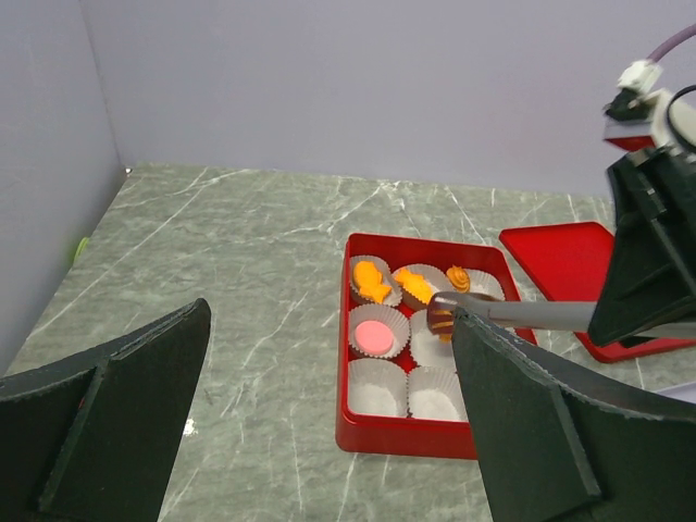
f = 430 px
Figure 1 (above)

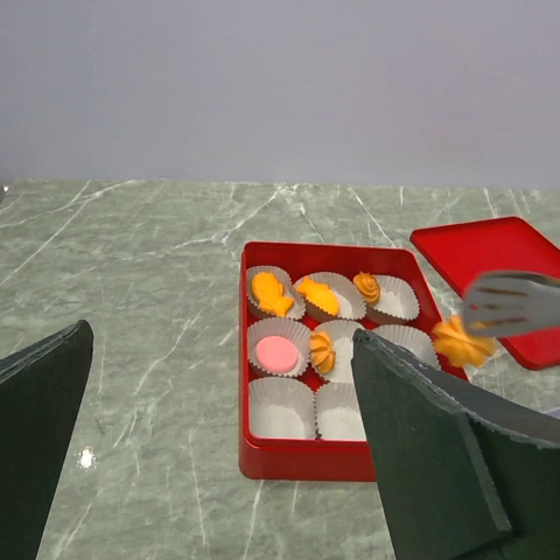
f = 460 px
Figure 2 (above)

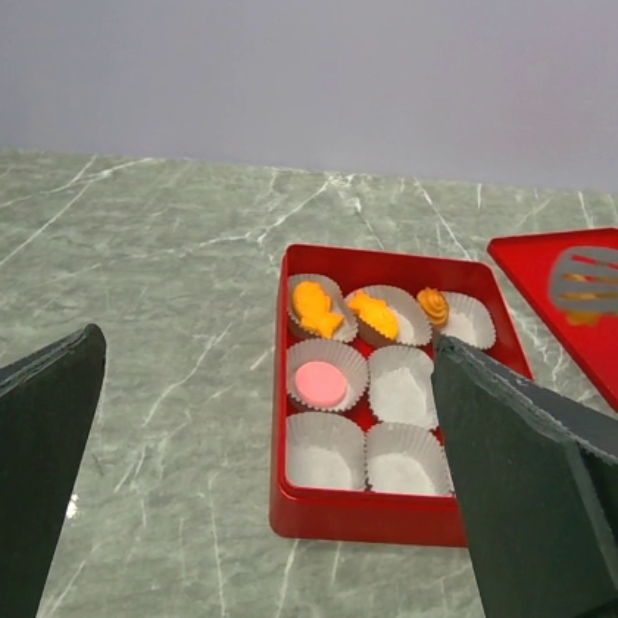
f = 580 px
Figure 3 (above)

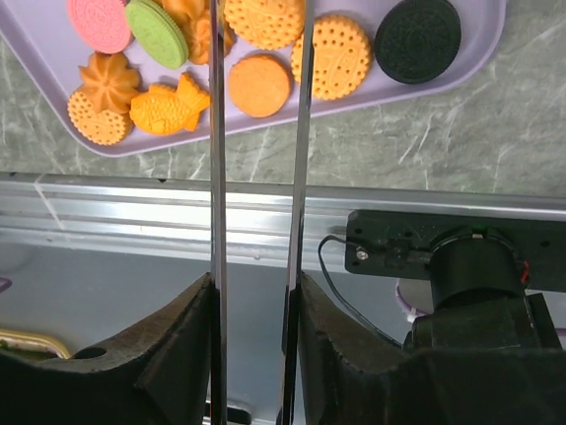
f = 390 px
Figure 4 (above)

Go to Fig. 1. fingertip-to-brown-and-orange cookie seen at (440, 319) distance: 0.32 m
